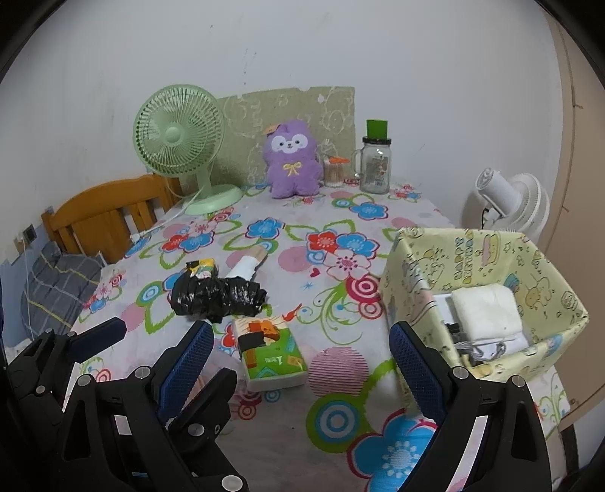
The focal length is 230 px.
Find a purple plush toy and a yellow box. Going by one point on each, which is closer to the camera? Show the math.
Purple plush toy: at (288, 152), depth ≈ 52.6 cm
Yellow box: at (427, 262), depth ≈ 22.2 cm
Compare the depths: 22.2 < 52.6
Closer: yellow box
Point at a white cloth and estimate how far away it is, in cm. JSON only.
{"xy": [486, 310], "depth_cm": 18.9}
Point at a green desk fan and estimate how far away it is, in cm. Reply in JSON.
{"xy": [179, 125], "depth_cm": 37.2}
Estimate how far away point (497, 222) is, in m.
0.554
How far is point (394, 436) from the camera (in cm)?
14.1
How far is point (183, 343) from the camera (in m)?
0.087
